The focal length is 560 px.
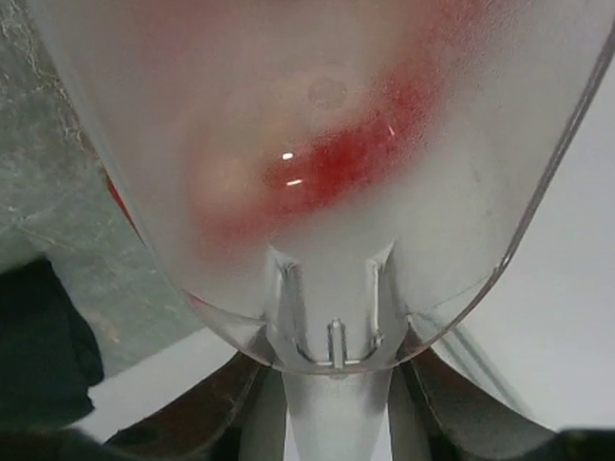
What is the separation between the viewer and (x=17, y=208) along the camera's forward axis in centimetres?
27.1

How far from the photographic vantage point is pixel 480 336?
679 mm

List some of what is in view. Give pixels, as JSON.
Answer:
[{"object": "clear plastic scoop", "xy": [334, 122]}]

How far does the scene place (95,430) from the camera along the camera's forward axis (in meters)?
0.53

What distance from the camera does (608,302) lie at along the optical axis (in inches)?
20.38

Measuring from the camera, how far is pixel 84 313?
1.309 ft

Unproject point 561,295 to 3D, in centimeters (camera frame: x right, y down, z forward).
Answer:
(26.2, 6.7, 56.0)

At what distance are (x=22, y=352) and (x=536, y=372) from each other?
531 millimetres

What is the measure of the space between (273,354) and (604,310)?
0.51m

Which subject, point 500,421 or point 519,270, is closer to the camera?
point 500,421

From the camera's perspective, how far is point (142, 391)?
0.56 meters

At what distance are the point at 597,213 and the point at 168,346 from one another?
433mm

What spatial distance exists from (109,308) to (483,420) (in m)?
0.38

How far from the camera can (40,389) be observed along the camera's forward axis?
1.240 ft

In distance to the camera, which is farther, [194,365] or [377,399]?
[194,365]

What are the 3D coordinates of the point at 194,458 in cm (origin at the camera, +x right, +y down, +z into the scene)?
(-1.2, 2.3, 5.7)

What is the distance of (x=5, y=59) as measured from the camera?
20.5 cm

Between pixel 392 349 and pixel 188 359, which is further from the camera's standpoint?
pixel 188 359
